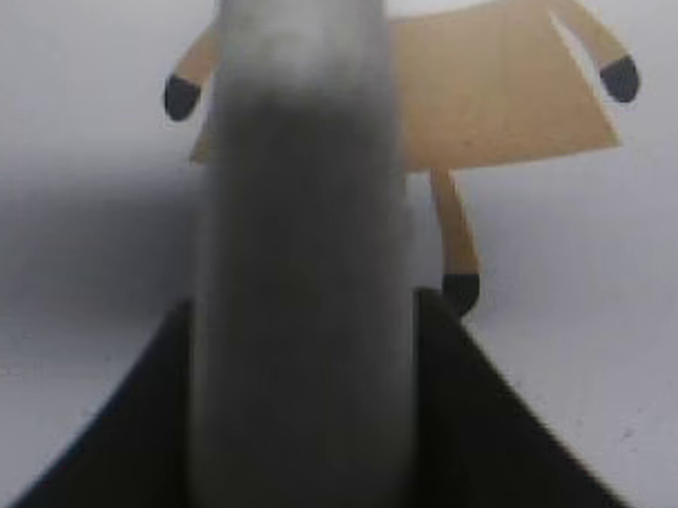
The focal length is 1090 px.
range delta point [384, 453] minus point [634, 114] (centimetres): -6.2
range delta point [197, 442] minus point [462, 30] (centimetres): -6.1
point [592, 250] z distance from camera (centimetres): 15.7
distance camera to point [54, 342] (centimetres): 16.3
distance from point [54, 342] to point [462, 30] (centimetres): 7.5
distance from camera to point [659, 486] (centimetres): 16.3
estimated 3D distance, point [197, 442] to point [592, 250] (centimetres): 8.3
